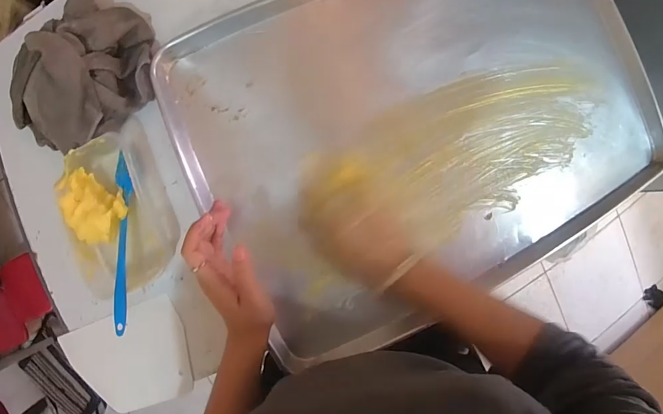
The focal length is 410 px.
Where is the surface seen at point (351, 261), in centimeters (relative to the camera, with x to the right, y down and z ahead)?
(1.9, 5.4, 40.9)

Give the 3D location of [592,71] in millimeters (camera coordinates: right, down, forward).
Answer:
(355, -177, 454)

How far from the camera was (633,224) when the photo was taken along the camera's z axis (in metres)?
1.28

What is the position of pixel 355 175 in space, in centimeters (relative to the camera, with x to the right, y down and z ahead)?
(2.4, -3.1, 41.2)

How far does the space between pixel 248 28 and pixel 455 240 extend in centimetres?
33.4

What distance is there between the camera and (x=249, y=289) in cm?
35.1

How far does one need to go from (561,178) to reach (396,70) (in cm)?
25.4

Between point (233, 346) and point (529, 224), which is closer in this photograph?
point (233, 346)

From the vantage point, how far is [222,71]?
1.402ft

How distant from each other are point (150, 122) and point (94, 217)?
127mm

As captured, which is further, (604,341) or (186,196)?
(604,341)

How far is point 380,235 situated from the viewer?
40.2 centimetres

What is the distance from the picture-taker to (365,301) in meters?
0.45

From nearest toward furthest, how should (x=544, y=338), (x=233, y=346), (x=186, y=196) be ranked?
(x=544, y=338)
(x=233, y=346)
(x=186, y=196)

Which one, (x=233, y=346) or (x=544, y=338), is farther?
(x=233, y=346)

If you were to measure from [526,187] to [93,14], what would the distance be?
545mm

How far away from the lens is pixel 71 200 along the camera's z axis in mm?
387

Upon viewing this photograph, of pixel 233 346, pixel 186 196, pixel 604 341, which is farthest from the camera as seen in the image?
pixel 604 341

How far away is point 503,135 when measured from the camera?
45.0 centimetres

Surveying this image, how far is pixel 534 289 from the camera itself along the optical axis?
1287mm

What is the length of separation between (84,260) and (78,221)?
0.06 metres

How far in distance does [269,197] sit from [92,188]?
0.661 ft

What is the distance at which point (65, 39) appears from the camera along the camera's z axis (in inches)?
12.80
